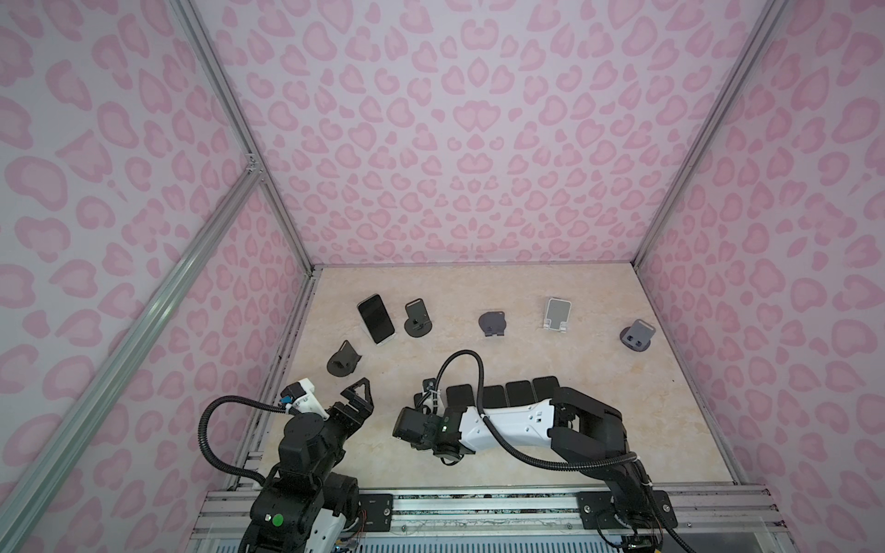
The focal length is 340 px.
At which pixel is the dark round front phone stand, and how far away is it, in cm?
(343, 363), 92.2 cm
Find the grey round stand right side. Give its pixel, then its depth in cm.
(637, 338), 99.6 cm
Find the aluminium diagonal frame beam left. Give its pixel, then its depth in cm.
(223, 213), 79.1 cm
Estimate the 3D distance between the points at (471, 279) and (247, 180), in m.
0.705
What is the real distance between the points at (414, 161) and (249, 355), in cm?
70.3
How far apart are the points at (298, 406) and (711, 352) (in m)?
1.033
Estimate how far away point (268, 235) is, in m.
1.021
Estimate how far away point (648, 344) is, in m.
1.004
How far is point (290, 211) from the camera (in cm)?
108.1
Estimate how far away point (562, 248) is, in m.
1.225
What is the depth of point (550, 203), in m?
1.085
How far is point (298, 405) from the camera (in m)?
0.618
